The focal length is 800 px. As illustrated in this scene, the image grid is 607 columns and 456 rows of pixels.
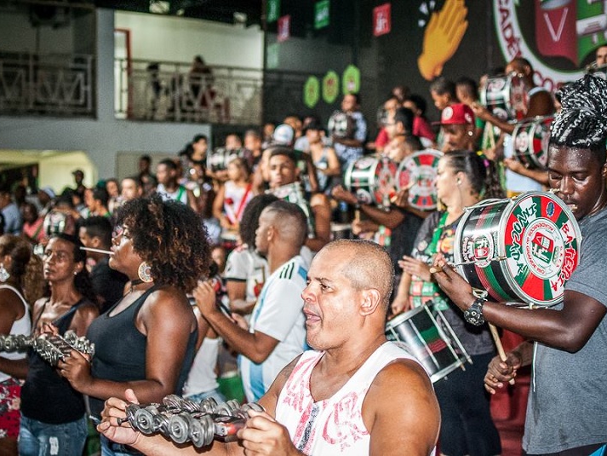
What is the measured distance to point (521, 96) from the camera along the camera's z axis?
23.0 ft

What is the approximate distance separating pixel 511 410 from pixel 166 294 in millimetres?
3063

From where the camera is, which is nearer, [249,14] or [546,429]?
[546,429]

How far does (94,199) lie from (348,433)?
29.1 feet

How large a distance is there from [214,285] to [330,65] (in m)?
9.41

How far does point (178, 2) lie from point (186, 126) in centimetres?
310

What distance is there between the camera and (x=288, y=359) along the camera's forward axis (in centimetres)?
431

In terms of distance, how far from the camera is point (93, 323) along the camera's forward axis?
3686 mm

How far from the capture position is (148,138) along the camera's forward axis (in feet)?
55.6

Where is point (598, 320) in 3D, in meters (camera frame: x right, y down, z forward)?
(1.04, 0.32, 2.82)

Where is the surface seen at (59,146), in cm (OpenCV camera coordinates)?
(-503, -168, 1645)

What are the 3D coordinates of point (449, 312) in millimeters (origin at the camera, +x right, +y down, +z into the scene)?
(831, 478, 4533)

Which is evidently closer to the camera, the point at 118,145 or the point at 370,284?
the point at 370,284

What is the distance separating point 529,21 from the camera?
881 cm

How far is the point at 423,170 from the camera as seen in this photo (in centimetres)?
631

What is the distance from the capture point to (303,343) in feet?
14.8

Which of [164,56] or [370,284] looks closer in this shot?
[370,284]

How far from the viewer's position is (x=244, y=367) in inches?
177

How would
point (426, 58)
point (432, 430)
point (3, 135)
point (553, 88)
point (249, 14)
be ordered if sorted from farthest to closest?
point (249, 14)
point (3, 135)
point (426, 58)
point (553, 88)
point (432, 430)

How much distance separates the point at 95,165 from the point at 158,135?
1.47 metres

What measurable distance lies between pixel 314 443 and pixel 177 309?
1.25 meters

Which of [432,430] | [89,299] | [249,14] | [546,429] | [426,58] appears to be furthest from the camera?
[249,14]

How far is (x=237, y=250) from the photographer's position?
6.28 m
